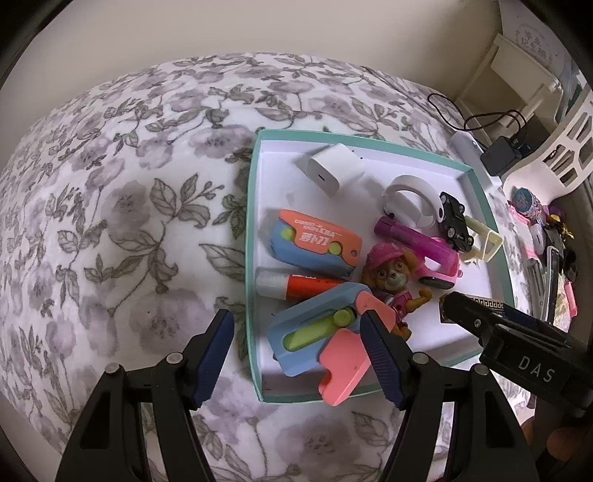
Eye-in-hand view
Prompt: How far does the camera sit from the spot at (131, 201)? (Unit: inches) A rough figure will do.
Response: The distance from the camera to the spot at (131, 201) is 7 in.

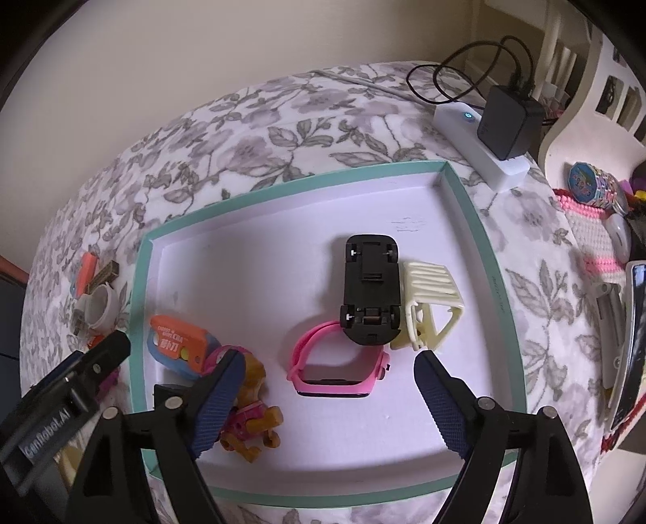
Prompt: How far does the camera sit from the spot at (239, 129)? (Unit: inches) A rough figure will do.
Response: The distance from the camera to the spot at (239, 129) is 11 in.

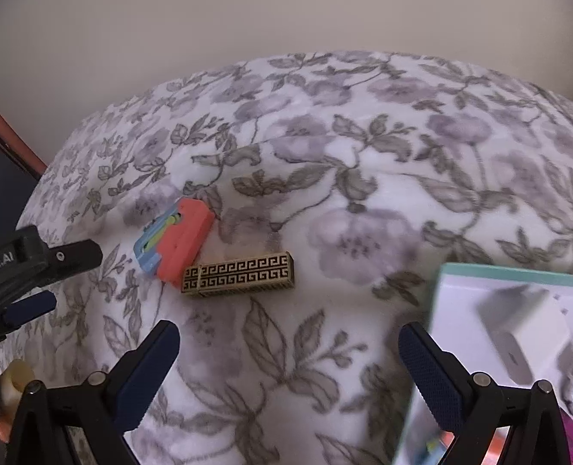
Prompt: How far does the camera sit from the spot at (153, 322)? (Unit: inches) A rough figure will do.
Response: The distance from the camera to the spot at (153, 322) is 7 in.

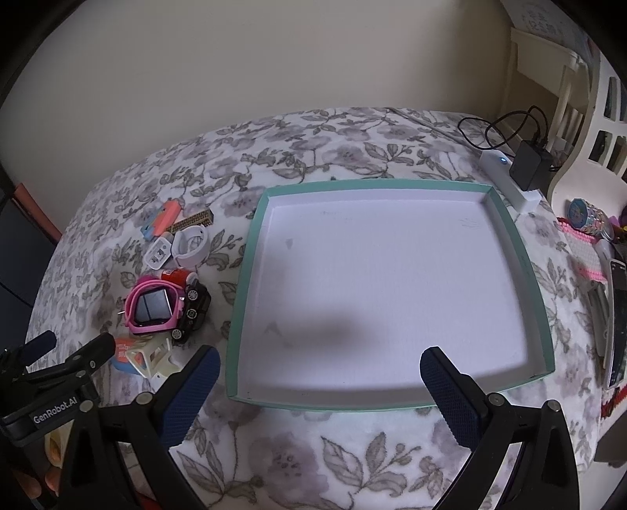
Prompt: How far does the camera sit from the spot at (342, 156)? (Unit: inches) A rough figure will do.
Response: The distance from the camera to the spot at (342, 156) is 13 in.

